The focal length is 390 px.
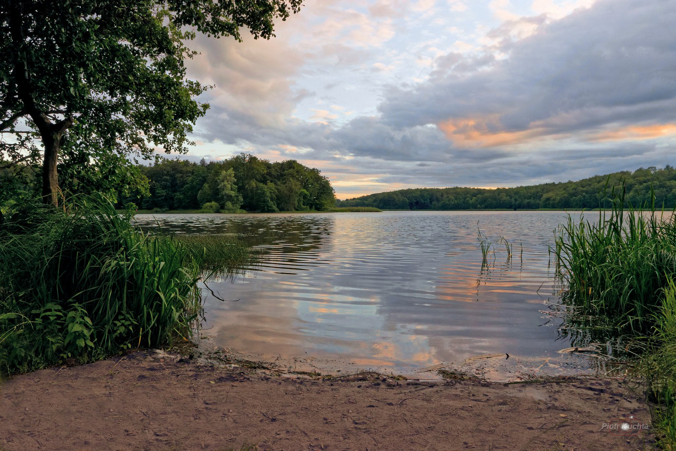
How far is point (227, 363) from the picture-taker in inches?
214

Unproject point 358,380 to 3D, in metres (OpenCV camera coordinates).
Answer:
(0.25, 1.86, 4.71)

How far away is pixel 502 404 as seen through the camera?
3.97 m

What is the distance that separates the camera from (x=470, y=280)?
1247 cm

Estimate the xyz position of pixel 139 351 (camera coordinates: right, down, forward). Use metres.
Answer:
(-2.80, 1.77, 5.51)

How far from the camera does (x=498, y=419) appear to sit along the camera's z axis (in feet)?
11.9

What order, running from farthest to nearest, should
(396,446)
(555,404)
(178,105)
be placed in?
(178,105), (555,404), (396,446)

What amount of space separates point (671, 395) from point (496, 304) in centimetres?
570

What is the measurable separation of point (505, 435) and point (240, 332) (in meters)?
5.13

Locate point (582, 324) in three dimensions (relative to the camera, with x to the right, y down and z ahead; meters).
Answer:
(4.73, 1.91, 7.54)

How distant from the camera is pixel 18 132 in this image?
1070 centimetres

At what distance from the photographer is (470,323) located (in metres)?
7.84

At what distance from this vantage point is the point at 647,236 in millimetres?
7480

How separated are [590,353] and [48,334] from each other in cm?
761

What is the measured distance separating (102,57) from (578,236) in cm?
1175

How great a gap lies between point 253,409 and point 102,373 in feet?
6.88

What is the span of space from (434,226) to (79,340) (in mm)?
41214

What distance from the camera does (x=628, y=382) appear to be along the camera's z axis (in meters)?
4.53

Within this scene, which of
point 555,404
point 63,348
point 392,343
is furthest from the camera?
point 392,343

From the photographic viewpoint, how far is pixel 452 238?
1107 inches

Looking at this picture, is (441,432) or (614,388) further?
(614,388)

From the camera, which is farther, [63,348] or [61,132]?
[61,132]
